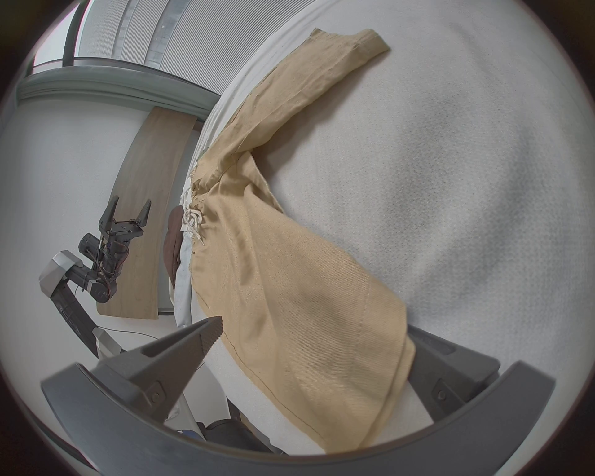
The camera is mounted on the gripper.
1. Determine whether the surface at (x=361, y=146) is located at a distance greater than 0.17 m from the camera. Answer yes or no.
No
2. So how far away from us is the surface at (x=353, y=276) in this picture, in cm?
7.4
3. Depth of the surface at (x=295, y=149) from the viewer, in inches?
5.5
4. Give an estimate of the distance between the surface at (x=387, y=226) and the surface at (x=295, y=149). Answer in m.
0.112
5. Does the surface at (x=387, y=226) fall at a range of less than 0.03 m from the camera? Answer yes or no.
No
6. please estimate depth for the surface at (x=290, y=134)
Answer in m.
0.147
